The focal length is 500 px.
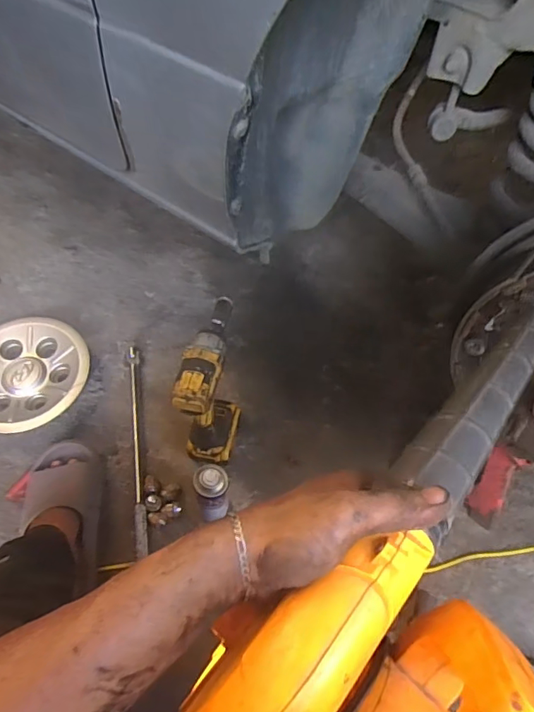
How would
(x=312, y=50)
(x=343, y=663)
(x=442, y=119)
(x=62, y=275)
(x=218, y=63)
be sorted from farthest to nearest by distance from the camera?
1. (x=62, y=275)
2. (x=442, y=119)
3. (x=312, y=50)
4. (x=218, y=63)
5. (x=343, y=663)

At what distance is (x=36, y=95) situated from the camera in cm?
72.7

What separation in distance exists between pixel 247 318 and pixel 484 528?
60.0cm

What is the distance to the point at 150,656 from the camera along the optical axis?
236mm

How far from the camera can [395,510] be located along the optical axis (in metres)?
0.255

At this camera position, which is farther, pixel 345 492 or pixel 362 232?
pixel 362 232

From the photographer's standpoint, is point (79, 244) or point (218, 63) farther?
point (79, 244)

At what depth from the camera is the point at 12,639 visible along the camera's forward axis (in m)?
0.232

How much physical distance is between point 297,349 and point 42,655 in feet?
2.760

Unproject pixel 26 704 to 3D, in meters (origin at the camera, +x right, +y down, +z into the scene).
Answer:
(-0.114, 0.165, 0.210)

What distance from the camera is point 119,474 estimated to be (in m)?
0.857

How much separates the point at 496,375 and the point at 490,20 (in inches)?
17.88

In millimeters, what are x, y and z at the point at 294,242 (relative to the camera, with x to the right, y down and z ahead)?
(62, -266, 1239)

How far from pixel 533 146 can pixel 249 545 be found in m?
0.598

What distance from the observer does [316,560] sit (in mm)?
240

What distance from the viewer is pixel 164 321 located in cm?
105.5

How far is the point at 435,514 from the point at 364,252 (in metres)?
1.029

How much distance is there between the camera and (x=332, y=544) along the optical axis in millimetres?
241

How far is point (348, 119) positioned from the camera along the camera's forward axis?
68.2 cm

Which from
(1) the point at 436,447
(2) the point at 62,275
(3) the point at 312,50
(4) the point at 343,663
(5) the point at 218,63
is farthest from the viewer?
(2) the point at 62,275

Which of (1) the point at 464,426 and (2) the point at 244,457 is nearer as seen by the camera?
(1) the point at 464,426

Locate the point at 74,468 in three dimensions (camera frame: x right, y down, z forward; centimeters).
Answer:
(-33.4, 19.7, 82.5)

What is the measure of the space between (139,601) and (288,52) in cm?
51.4
